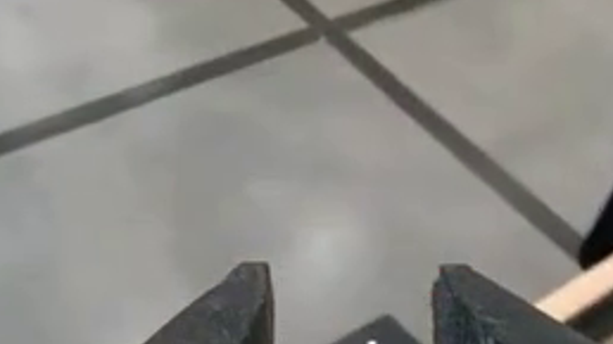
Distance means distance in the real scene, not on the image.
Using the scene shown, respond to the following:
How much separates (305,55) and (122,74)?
510 millimetres

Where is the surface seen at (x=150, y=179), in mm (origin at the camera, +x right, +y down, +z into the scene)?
(-362, 16, 1782)

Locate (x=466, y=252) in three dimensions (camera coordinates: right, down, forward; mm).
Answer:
(352, 177, 1702)

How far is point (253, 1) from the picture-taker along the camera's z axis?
2.366m

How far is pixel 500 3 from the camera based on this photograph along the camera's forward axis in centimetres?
245.6

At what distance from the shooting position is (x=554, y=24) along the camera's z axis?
93.97 inches

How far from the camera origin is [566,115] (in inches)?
81.88

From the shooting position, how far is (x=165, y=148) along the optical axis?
1859mm

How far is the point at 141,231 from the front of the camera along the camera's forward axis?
5.468ft

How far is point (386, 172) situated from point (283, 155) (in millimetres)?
250

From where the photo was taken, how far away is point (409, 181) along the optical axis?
1.842 meters

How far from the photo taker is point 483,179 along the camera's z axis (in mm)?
1869

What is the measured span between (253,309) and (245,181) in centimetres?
171.8

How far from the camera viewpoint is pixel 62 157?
1.813m

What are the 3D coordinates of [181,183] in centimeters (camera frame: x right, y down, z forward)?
(-29.0, 2.7, 178.3)

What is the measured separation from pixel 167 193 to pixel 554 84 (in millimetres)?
1137
